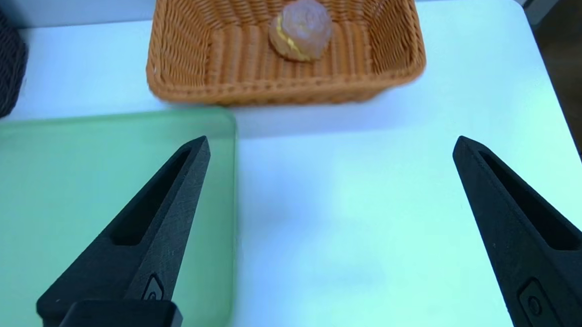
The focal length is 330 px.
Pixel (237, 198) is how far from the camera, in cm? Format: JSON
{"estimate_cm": 38.6}
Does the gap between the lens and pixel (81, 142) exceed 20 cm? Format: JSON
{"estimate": true}
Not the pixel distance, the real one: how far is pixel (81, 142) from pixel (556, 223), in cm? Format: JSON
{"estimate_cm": 48.6}
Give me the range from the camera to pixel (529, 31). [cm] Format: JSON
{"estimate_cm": 44.3}
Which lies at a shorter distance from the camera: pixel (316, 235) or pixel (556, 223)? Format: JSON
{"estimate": "pixel (556, 223)"}
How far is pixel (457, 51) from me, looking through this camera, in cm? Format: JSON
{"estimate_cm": 43.8}
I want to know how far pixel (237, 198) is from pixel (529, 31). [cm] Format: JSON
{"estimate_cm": 46.4}
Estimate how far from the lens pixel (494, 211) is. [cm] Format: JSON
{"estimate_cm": 9.0}
